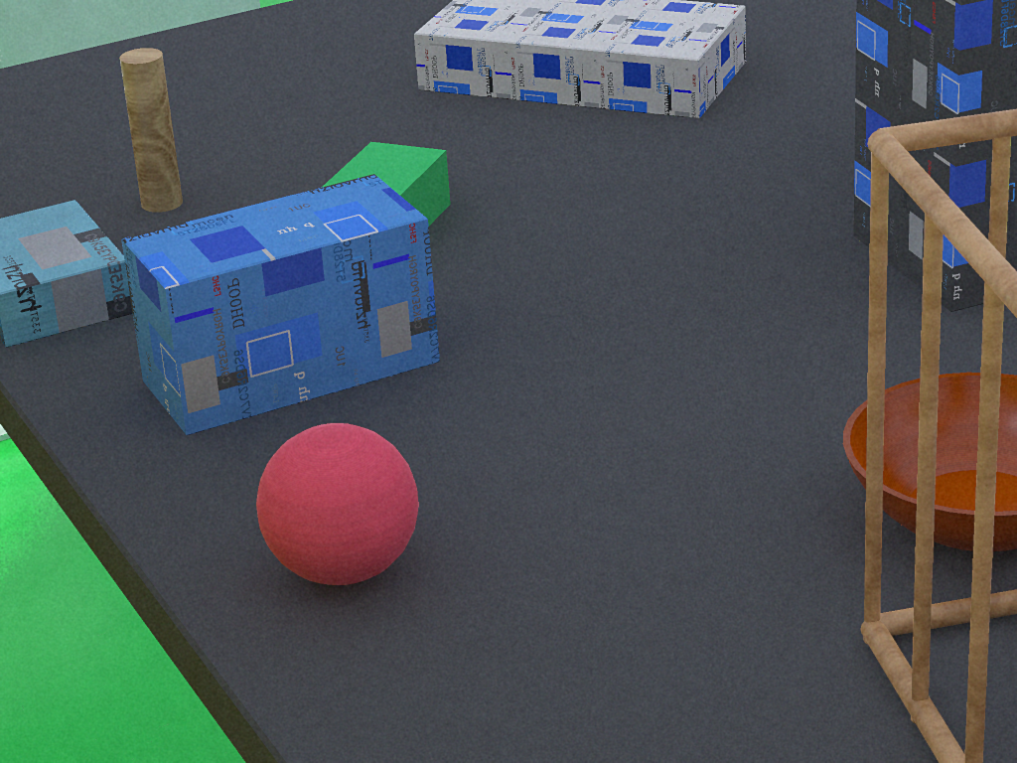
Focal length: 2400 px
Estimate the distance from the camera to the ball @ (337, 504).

0.96 m

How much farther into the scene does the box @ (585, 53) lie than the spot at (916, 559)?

0.55 m

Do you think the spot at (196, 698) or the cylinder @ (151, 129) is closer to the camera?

The cylinder @ (151, 129)

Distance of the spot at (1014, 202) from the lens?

1.16 m

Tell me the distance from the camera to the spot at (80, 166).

1.40 m

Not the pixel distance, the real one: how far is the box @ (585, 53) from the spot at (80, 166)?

0.30 m

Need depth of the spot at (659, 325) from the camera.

1.18 m

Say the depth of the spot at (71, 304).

1.21 m

